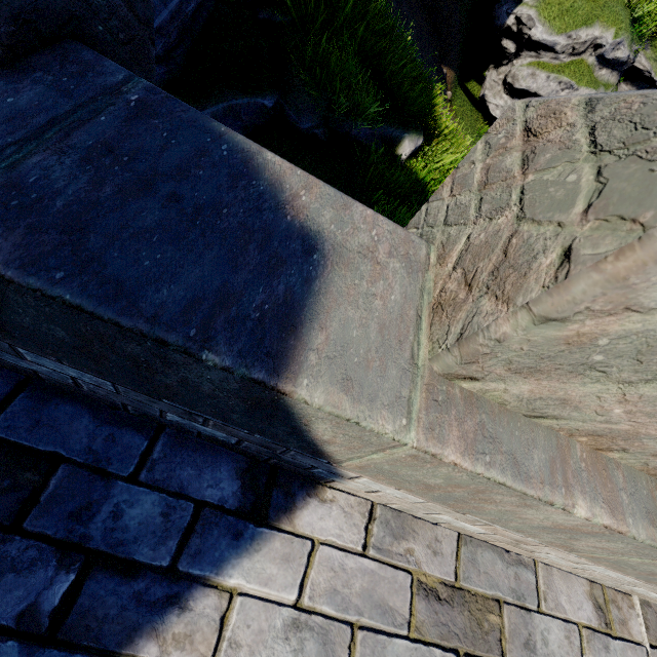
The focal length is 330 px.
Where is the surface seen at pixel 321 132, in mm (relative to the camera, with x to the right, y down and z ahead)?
(-123, -3607, 6059)

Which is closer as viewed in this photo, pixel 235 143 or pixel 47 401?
pixel 235 143

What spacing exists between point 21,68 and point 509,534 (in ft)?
9.22

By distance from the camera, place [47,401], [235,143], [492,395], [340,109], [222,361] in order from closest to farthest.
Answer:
[222,361]
[492,395]
[235,143]
[47,401]
[340,109]

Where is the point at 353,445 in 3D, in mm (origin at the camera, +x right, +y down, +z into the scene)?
(87, 401, 1131)

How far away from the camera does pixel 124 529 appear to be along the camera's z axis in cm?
144

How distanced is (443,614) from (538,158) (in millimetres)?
2275

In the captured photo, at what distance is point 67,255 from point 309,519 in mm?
1626

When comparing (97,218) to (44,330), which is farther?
(44,330)

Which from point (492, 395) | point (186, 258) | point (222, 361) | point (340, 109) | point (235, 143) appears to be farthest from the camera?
point (340, 109)

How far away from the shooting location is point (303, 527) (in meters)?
1.74

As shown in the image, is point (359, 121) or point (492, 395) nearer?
point (492, 395)

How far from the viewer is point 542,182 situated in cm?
101

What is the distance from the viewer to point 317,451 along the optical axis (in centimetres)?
131

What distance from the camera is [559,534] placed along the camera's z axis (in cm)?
143

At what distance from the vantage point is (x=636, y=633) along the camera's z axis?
2.26 m

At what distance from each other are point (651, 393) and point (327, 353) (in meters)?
0.95

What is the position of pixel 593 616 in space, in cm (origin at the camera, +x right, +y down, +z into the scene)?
(177, 192, 219)

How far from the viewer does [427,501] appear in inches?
62.8

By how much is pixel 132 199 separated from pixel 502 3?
742 inches

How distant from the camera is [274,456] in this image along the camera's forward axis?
1.63 meters

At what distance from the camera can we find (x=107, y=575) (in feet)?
4.49

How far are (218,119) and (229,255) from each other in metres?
5.38
